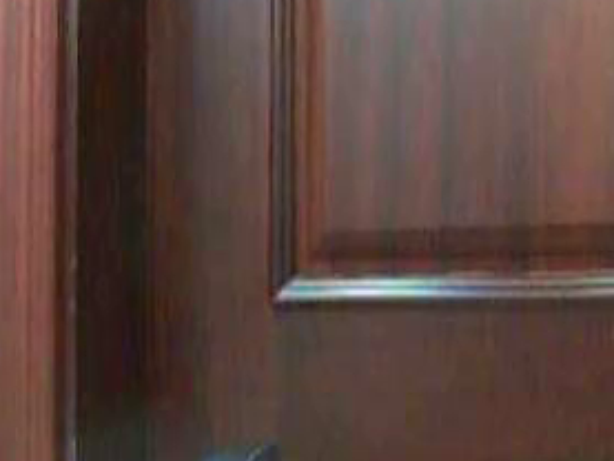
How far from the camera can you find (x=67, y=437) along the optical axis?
0.581m

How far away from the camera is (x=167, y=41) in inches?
26.78

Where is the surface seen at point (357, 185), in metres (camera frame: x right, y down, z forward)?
(0.046, -0.030, 0.616)

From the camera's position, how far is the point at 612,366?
53.5 centimetres

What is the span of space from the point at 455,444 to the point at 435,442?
17 mm

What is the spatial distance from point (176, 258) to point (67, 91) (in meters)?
0.145

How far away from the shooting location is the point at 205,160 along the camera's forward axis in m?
0.664

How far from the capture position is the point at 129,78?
2.139ft

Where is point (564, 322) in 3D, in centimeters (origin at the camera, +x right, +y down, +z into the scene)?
(20.6, 5.5, 55.0)

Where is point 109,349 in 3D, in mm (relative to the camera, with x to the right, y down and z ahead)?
(-158, 73, 622)

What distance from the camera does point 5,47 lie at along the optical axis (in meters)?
0.598

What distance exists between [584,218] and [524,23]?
5.14 inches

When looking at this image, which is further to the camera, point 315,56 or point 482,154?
point 315,56

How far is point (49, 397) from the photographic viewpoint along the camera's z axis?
0.573m

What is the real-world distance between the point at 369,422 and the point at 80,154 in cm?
28.1

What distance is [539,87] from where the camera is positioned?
565 millimetres

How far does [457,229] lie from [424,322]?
0.211 ft

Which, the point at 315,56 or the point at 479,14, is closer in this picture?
the point at 479,14

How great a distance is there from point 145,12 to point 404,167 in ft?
0.854

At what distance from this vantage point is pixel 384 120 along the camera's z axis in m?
0.610
